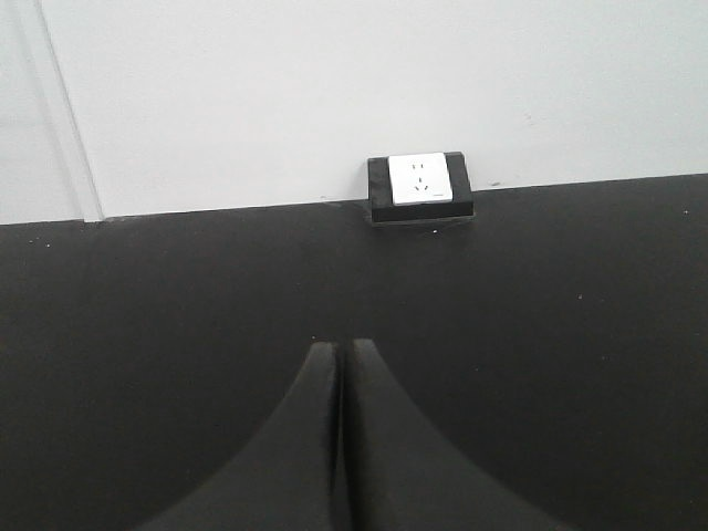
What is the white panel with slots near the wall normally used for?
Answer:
Plugging in electrical devices
In this picture, how far from the camera is the spot at (313, 200)? [inches]
Answer:
33.9 inches
I need the actual distance from the spot at (218, 372) to the socket block at (420, 191), not the on-screen one. [inches]
Answer:
15.6 inches
Looking at this photo, what's the depth of the socket block at (420, 191)? [inches]
Answer:
30.6 inches
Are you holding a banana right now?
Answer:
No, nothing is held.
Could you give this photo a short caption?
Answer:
Gripper over a bare dark surface
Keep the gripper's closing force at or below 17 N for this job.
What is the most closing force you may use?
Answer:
17 N
Say whether the spot at (218, 372) is located less than 10 inches from the camera that shot this.
Answer:
No
